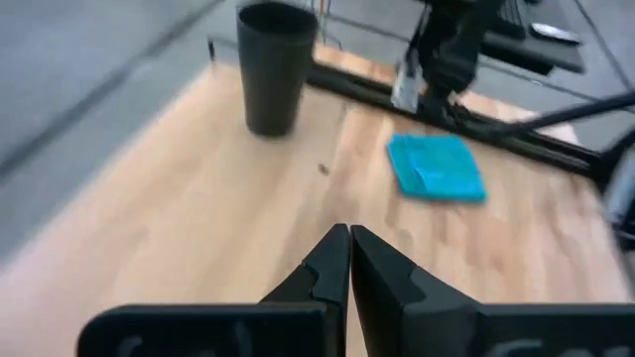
Depth of the tall black cup at [276, 63] from the viewer? Answer in centimeters. A rough figure will do. Use a full sentence.
From the viewpoint of this photo, the tall black cup at [276, 63] is 29 cm away.

Depth reading at the folded teal cloth at [437, 168]? Answer in centimeters. A rough figure will do. Use a full sentence.
The folded teal cloth at [437, 168] has a depth from the camera of 59 cm.

So how far away from us is pixel [577, 268] in this picture? Answer in centimeters. A rough figure will do. Use a full sentence.
As far as I can tell, pixel [577, 268] is 51 cm from the camera.

What's the spatial distance between the folded teal cloth at [437, 168] and the tall black cup at [276, 63]? Answer in centimeters. A rough figure will do. Use a full sentence.
The vector from the folded teal cloth at [437, 168] to the tall black cup at [276, 63] has a length of 40 cm.

Which is further into the scene, pixel [18, 339] or pixel [380, 206]? Use a full sentence.
Out of pixel [18, 339] and pixel [380, 206], the one further from the camera is pixel [380, 206].

Quick check: how far is pixel [577, 268] from pixel [258, 211]? Answer in centimeters. A rough figure will do. Use a full sentence.
The direct distance between pixel [577, 268] and pixel [258, 211] works out to 52 cm.

How far does pixel [380, 206] sit from pixel [268, 224]? Answer in centimeters. A rough figure will do. Tell me briefly.
The distance separating pixel [268, 224] and pixel [380, 206] is roughly 26 cm.

